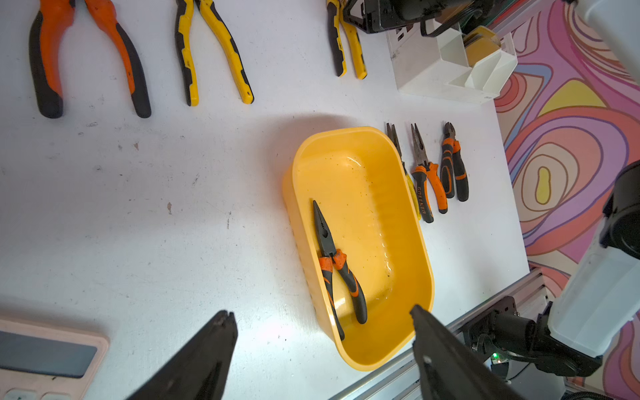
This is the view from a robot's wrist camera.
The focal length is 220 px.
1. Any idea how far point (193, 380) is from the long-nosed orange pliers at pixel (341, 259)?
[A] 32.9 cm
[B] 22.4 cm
B
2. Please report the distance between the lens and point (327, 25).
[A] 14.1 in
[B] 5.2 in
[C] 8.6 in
A
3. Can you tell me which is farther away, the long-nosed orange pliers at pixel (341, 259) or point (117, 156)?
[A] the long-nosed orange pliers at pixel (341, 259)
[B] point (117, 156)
A
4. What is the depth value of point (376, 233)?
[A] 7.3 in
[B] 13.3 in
B
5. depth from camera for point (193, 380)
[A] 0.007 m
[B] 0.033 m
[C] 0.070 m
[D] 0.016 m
C
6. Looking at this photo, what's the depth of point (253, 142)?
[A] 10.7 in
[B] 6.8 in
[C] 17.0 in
A
